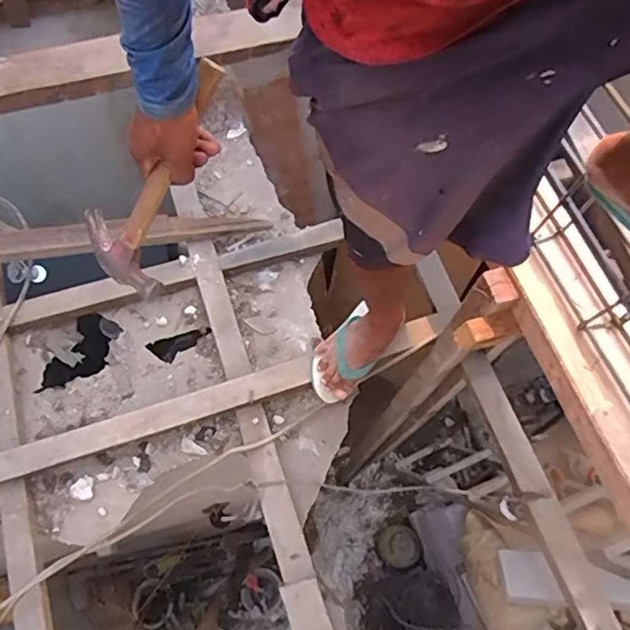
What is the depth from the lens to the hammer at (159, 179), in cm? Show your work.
Edge pixels: (208, 58), (137, 293)
True size parallel to the image plane ≈ 27.5 cm
Apparent size = √((208 - 137)² + (293 - 58)²) = 245 px
Focal length ≈ 570 px
Depth = focal length · true size / apparent size = 570 · 27.5 / 245 = 64.0 cm
